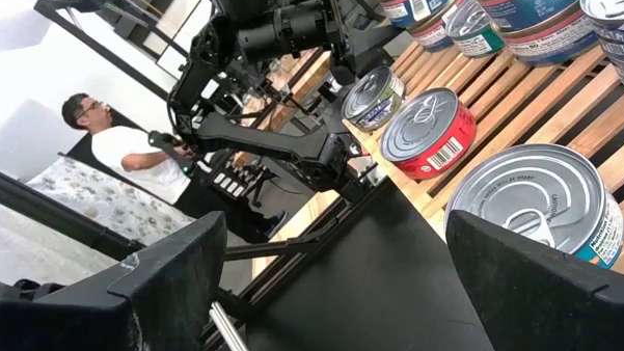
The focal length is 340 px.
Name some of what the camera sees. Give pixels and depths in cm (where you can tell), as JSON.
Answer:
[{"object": "red-labelled can", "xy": [429, 132], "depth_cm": 29.6}, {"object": "large silver-lidded can", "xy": [537, 211], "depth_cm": 18.1}, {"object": "seated person", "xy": [138, 152]}]

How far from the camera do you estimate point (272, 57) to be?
436 millimetres

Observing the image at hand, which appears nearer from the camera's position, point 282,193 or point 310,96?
point 310,96

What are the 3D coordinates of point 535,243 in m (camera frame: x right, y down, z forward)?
(0.054, 0.016, 0.081)

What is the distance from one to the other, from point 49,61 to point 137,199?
5.279 feet

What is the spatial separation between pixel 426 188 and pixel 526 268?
23.6cm

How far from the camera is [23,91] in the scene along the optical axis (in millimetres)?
3183

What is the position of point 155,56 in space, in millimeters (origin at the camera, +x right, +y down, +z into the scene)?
(-2148, -1629, 4595)

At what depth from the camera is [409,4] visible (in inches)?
15.30

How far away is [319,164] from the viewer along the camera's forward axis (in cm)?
57.9

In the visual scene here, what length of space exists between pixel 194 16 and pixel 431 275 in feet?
13.318

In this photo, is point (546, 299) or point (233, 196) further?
point (233, 196)

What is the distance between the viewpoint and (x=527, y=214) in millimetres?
185

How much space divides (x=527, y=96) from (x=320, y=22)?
0.242 m

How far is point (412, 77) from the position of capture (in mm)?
438

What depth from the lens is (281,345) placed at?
0.609 metres

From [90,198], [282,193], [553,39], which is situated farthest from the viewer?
[90,198]

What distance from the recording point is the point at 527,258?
0.073m
